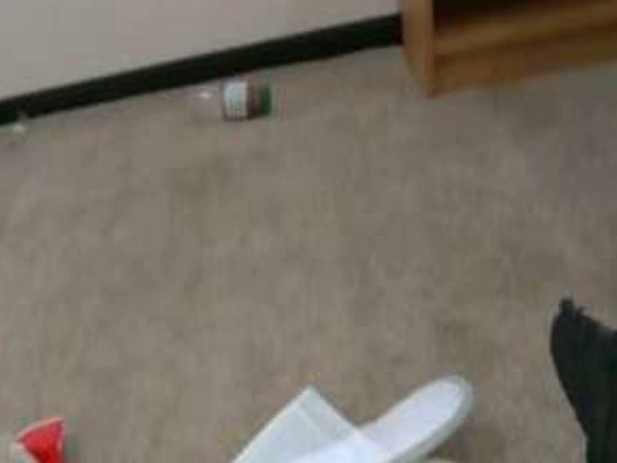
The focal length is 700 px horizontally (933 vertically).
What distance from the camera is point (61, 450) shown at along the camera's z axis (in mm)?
716

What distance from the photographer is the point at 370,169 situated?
114.2 cm

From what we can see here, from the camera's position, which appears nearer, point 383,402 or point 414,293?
point 383,402

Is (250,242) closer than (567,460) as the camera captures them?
No

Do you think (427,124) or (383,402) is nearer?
(383,402)

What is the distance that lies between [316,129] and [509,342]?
0.614 meters

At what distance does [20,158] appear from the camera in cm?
143.3

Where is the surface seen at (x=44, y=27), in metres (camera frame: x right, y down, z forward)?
(-0.604, -0.351, 1.577)

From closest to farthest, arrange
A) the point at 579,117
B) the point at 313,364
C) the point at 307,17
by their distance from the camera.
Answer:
the point at 313,364 → the point at 579,117 → the point at 307,17

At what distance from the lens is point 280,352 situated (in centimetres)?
80.4

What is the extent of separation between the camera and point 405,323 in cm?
81.8

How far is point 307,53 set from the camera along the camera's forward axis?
1610mm

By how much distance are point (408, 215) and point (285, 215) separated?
0.601ft

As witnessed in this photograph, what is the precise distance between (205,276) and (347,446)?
16.56 inches

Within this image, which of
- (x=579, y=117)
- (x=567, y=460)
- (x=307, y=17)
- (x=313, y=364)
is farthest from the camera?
(x=307, y=17)

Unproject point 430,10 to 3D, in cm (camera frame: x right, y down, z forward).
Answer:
(20.7, -28.6, 129.7)

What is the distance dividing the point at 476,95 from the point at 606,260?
0.496 m

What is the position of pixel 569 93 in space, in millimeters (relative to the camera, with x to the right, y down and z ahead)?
(430, -169, 1254)

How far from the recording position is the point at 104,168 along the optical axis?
1.320 m

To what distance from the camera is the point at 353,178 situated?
1125 mm

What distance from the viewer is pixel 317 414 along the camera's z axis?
601 mm

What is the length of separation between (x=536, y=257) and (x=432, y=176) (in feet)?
0.794

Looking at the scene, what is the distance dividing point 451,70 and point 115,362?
780 millimetres
